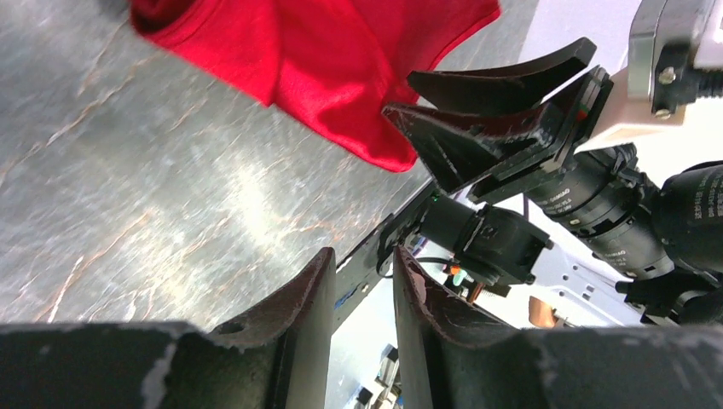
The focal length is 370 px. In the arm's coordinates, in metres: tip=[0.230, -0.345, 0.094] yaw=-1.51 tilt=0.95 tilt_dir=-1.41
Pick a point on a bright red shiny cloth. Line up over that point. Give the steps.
Bright red shiny cloth: at (320, 55)
Spot straight below the gripper: (226, 173)
Offset right in the picture ~ 0.064 m
Offset up in the picture ~ 0.039 m
Picture right, in the arm's axes = (cos(yaw), sin(yaw)) = (cos(-1.51), sin(-1.51)) = (0.061, -0.998)
Picture up, in the arm's axes = (-sin(yaw), cos(yaw)) = (0.998, 0.061)
Move = offset right * picture right + offset up * picture up = 0.064 * (0.061, -0.998) + 0.039 * (0.998, 0.061) = (0.043, -0.061) m
Target = tip + move = (0.230, -0.345) + (0.043, -0.061) = (0.273, -0.406) m
Length of the move = sqrt(0.043**2 + (-0.061)**2) = 0.075 m
Lined up already (within 0.02 m)? 0.075 >= 0.02, so no
